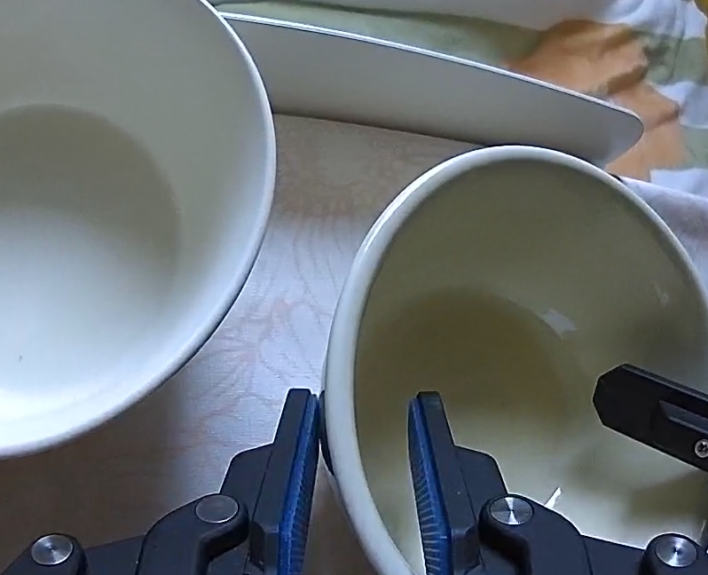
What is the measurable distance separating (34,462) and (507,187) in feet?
0.503

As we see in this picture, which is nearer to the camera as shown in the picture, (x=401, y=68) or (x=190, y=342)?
(x=190, y=342)

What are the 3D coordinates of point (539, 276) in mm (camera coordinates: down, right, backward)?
(-3, 58, -163)

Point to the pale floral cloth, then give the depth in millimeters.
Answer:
[276,339], 169 millimeters

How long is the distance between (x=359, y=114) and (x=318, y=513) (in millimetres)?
140

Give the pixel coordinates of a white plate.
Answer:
(436,82)

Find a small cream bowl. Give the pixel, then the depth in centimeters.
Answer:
(533, 339), 17.0 centimeters

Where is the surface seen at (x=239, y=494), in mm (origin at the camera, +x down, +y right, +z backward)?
(35, -19, -86)

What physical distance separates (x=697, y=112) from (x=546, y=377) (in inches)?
28.03

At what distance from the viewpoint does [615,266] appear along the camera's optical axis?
0.505 ft

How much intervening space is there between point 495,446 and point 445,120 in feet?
0.404

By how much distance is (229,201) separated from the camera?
0.121m

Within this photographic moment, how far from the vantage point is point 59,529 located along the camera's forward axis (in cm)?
12.9

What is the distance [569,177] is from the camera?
13.9 cm

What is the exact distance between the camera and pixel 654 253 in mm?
147

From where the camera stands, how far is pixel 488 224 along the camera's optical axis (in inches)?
5.80

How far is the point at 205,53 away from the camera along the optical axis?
12.1 centimetres

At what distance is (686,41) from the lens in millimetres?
669

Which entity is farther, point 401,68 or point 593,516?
point 401,68

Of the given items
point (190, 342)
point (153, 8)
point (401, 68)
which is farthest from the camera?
point (401, 68)

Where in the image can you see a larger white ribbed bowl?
(19, 197)
